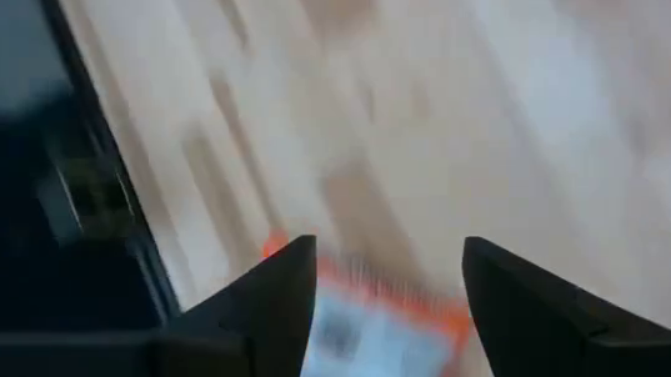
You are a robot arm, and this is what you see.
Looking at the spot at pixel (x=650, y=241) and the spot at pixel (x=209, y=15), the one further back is the spot at pixel (x=209, y=15).
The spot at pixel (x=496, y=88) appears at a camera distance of 24 cm.
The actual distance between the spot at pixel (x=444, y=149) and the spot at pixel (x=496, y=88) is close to 5 cm.
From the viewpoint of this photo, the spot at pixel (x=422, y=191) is 25 cm away.
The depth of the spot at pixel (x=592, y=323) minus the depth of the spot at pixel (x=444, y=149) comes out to -19 cm.
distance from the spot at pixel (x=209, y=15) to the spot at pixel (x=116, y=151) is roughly 13 cm
